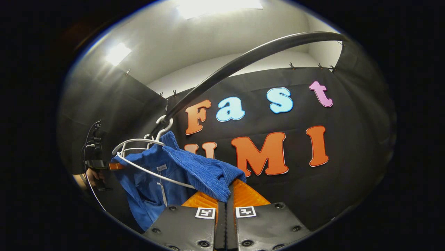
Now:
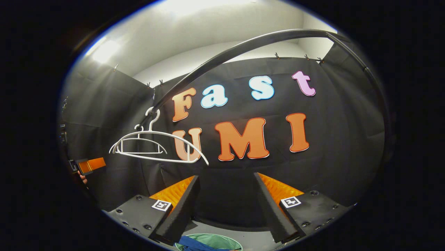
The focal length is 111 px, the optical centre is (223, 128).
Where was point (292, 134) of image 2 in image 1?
[312, 148]
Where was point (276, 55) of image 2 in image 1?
[291, 65]
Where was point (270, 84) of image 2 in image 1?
[288, 96]
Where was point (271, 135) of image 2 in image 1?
[291, 150]
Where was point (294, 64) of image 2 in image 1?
[310, 74]
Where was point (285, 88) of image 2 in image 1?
[303, 100]
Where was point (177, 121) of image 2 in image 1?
[190, 134]
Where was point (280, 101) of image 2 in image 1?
[299, 114]
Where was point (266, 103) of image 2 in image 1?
[285, 116]
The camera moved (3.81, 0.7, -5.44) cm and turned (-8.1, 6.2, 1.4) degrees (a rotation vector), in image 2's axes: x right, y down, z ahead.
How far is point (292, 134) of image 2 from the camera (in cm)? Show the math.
Same point in image 1: (312, 148)
Lens distortion: too large to triangulate
Depth: about 68.2 cm
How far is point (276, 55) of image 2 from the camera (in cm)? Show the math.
Same point in image 1: (291, 65)
Lens distortion: too large to triangulate
Depth: about 84.9 cm
